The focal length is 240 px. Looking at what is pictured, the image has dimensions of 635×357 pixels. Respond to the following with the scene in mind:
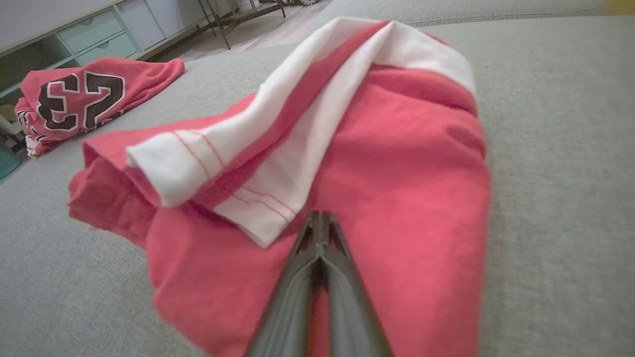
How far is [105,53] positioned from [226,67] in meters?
1.990

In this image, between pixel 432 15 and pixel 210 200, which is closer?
pixel 210 200

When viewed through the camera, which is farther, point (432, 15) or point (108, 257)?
point (432, 15)

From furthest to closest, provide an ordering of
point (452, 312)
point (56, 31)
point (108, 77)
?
1. point (56, 31)
2. point (108, 77)
3. point (452, 312)

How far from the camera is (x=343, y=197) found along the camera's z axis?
0.104m

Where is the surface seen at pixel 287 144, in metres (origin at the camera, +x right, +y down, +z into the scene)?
(-0.014, -0.024, 0.108)

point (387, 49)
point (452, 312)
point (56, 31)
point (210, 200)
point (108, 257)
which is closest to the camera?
point (452, 312)

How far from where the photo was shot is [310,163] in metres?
0.105

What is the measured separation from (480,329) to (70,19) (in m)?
2.328

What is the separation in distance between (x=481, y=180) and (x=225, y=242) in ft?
0.321

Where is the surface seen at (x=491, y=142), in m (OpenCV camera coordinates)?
(0.090, -0.029, 0.126)

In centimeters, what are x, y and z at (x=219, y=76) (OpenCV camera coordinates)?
(-12.5, -15.3, 30.4)

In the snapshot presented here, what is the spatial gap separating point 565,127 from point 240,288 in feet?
0.567

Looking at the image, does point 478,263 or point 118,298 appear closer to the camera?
point 478,263

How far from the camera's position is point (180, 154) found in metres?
0.080

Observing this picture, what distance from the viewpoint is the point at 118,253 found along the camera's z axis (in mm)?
152

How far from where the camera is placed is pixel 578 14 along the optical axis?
34.4 centimetres

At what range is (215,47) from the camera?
6.572ft

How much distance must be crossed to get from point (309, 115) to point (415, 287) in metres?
0.081

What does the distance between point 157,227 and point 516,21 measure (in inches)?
13.73

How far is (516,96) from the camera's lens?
0.475ft

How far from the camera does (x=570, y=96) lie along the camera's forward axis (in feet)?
0.443

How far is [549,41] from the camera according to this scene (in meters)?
0.187
